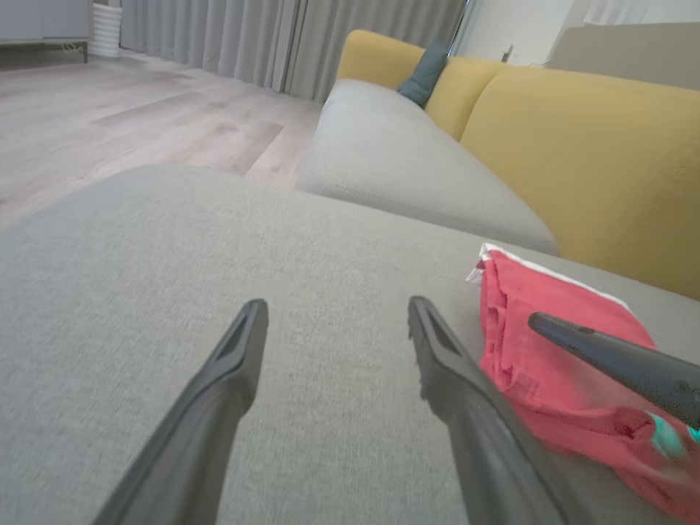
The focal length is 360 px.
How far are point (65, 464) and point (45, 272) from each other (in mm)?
152

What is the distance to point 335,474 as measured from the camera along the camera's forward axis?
7.21 inches

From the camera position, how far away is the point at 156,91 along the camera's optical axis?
2264 mm

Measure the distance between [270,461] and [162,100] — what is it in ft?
8.141

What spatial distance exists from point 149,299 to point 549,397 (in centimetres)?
26.8

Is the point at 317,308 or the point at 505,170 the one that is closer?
the point at 317,308

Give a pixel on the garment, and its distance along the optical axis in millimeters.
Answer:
(525, 343), 237 millimeters

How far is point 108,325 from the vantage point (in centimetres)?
21.6

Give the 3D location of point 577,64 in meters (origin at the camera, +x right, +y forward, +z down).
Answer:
(0.934, 1.490, -0.813)

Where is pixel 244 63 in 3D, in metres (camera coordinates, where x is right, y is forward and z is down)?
(-1.018, 3.442, -1.928)

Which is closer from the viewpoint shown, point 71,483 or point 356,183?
point 71,483

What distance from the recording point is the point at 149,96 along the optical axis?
83.58 inches

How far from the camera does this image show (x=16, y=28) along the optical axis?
5.863 feet

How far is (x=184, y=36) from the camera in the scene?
130.87 inches

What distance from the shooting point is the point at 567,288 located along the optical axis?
29.2cm

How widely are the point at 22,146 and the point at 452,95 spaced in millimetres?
1858

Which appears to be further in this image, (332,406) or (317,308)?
(317,308)

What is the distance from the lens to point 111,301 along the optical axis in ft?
0.761
